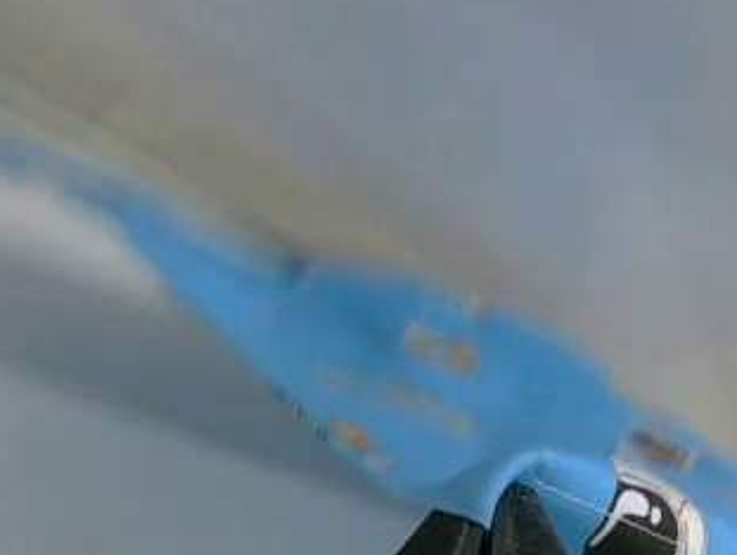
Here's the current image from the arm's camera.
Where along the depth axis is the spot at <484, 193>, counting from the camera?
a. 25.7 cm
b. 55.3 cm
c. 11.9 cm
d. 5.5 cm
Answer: b
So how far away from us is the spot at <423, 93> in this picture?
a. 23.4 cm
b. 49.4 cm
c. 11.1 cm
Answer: b
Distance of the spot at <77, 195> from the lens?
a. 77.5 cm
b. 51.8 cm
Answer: b
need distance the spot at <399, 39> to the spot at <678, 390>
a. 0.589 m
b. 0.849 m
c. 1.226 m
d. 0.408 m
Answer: d
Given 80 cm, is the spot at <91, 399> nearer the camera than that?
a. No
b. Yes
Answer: b
